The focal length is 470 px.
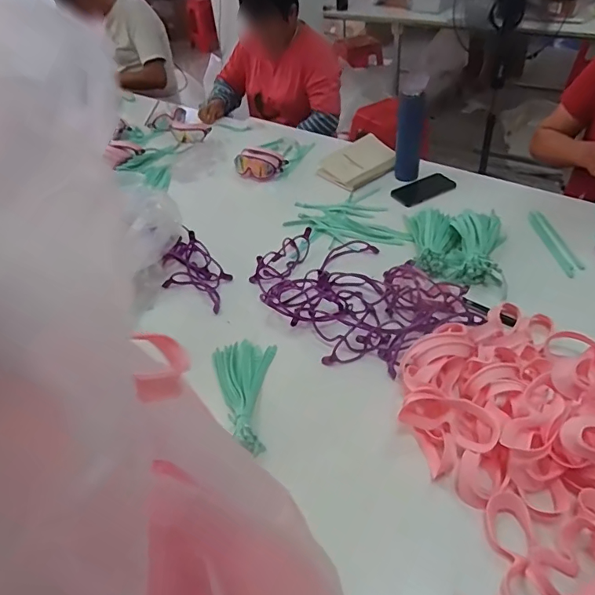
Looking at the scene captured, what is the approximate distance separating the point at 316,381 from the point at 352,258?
1.037 ft

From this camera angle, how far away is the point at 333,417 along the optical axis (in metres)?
0.798

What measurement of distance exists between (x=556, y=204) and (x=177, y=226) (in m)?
0.894

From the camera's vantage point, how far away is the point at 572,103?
3.904ft

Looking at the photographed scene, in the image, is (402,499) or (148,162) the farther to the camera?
(148,162)

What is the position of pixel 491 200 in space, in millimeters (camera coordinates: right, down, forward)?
(473, -236, 1134)

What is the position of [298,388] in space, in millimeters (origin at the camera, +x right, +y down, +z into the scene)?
(2, 167, 856)

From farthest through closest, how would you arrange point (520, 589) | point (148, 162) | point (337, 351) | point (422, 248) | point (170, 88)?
1. point (170, 88)
2. point (148, 162)
3. point (422, 248)
4. point (337, 351)
5. point (520, 589)

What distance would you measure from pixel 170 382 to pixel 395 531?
484 mm

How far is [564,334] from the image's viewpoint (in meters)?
0.797

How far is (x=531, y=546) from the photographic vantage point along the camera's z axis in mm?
577

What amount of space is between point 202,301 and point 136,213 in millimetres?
241

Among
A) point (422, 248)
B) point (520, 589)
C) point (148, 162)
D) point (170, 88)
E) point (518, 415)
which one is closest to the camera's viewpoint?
point (520, 589)

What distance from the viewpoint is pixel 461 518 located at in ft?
2.035

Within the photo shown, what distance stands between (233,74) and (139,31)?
2.059ft

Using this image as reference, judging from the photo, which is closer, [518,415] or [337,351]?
[518,415]

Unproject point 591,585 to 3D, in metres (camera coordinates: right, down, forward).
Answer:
(0.343, 0.337, 0.544)

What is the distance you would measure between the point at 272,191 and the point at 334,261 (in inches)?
14.76

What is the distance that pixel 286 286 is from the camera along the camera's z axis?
3.074 feet

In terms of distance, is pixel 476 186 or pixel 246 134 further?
pixel 246 134

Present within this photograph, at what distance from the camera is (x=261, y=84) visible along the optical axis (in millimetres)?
1730

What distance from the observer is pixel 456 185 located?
3.930 feet

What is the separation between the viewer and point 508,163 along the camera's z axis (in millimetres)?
2634
